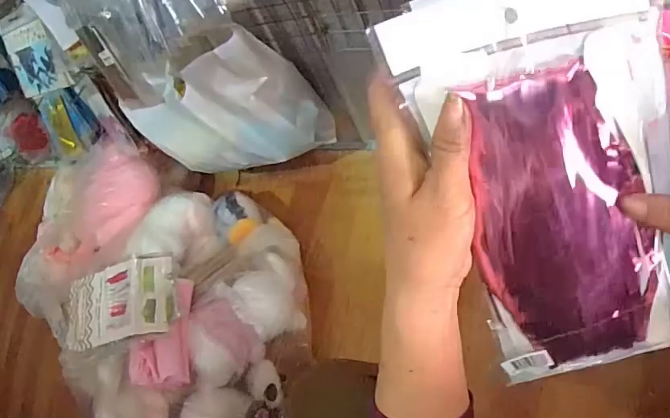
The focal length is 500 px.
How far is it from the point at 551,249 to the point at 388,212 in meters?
0.10

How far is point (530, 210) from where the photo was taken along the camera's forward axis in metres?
0.26

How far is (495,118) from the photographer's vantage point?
250 mm

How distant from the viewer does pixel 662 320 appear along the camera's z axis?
10.83 inches

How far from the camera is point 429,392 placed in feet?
0.94

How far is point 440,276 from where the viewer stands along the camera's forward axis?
0.883 feet

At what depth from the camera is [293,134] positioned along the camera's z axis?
851mm

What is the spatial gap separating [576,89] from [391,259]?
0.14 metres

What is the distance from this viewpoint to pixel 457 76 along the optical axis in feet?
0.82

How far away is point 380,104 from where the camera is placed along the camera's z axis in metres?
0.27

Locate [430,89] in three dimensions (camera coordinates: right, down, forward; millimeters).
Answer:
(48, -65, 259)

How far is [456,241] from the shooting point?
26.0cm

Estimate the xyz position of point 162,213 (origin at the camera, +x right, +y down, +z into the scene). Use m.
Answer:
(-0.341, -0.005, 0.929)

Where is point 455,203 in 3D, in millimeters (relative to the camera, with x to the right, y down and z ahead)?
(63, -3, 253)
